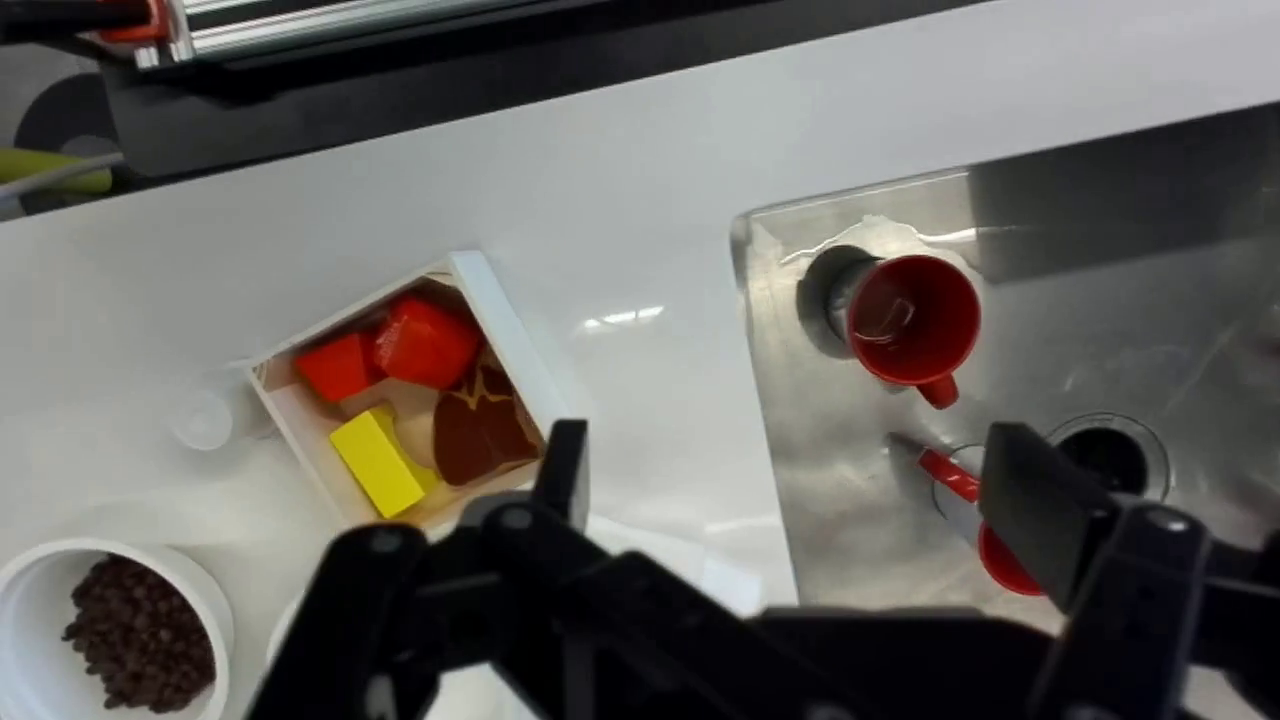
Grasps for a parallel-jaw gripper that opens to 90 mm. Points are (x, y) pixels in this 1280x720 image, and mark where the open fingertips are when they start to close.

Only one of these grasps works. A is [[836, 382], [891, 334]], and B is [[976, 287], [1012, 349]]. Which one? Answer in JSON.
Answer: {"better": "A", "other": "finger_hits_object"}

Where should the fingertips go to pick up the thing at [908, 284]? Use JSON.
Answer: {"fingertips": [[895, 316], [925, 224]]}

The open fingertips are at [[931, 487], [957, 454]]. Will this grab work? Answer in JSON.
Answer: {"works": true}

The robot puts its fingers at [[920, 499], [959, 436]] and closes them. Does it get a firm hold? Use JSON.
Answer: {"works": true}

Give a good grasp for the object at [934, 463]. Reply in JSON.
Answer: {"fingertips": [[923, 486], [956, 448]]}

